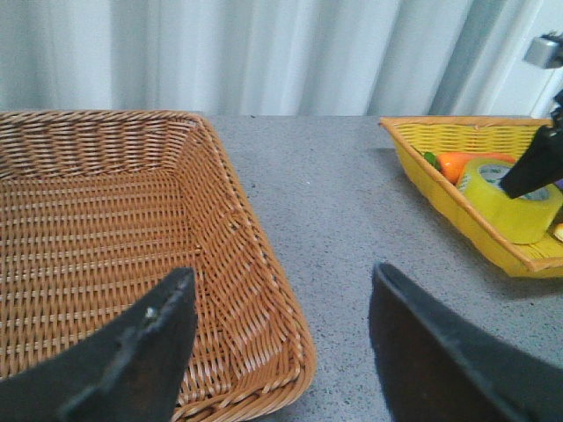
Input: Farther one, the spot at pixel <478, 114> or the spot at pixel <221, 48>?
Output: the spot at pixel <478, 114>
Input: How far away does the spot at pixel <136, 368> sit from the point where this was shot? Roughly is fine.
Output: approx. 7 cm
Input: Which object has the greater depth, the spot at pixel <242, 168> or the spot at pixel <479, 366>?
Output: the spot at pixel <242, 168>
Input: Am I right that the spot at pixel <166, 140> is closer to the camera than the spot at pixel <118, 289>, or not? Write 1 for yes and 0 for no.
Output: 0
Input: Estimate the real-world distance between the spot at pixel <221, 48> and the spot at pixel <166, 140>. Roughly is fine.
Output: approx. 21 cm
